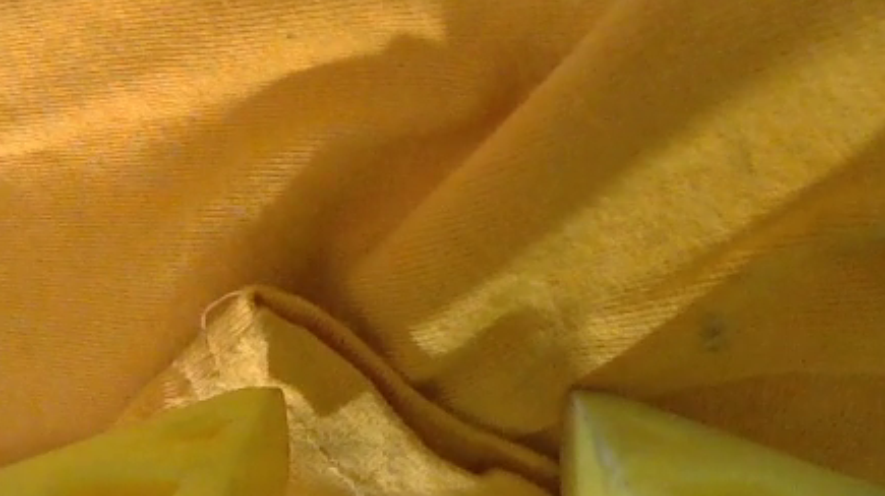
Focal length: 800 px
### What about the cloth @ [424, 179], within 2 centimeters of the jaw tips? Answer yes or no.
No.

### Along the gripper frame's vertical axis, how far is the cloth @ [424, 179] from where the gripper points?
Up 3.0 centimeters.

